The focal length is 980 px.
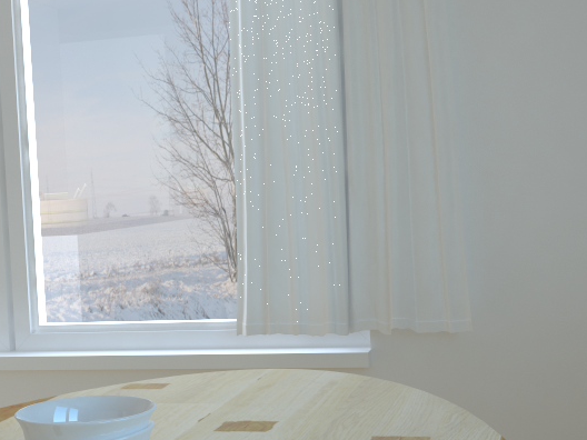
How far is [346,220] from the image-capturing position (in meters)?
3.23

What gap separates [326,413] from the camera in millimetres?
1661

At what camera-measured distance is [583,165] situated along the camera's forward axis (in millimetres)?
3057

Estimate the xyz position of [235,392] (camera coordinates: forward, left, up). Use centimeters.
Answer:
(187, 11, -33)

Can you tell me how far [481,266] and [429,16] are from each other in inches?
32.1

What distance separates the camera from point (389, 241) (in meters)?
3.11

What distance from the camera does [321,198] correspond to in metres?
3.15

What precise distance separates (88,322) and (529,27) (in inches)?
74.1

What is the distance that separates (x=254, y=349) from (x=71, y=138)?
1.03m

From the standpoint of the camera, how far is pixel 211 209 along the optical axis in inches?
137

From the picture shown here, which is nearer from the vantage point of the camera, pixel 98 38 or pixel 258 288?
pixel 258 288

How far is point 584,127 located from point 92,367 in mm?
1855

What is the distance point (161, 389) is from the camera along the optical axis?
6.38 ft

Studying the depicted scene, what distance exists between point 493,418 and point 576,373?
0.30 meters

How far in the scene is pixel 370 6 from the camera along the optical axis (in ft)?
10.3

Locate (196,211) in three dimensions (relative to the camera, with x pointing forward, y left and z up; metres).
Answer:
(3.51, 0.35, 0.03)

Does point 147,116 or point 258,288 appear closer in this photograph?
point 258,288

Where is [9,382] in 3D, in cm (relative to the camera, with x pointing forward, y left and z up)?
(364, 103, -59)

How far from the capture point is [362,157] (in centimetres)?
317

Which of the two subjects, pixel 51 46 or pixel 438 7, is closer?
pixel 438 7

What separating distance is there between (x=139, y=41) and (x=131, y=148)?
15.1 inches
